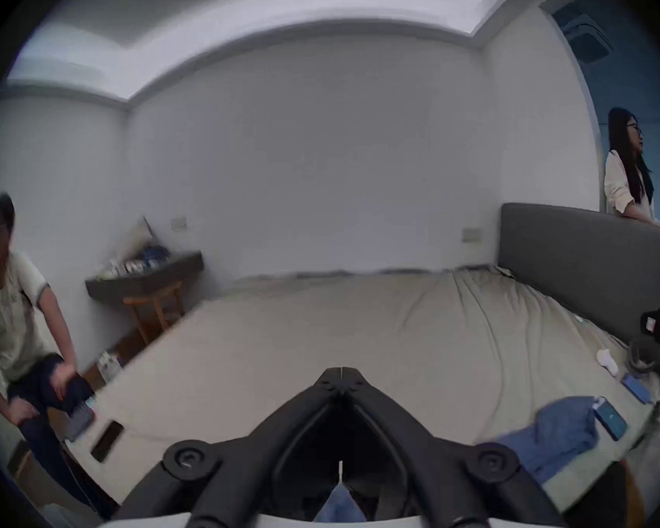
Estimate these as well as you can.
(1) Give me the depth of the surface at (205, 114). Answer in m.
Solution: 1.252 m
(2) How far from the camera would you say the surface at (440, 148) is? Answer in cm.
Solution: 121.7 cm
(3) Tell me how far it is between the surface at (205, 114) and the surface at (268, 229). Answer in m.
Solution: 1.063 m
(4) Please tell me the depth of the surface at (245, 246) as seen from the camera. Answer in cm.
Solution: 148.2 cm
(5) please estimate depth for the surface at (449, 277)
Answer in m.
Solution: 1.251 m
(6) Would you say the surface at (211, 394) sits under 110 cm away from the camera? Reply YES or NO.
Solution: YES
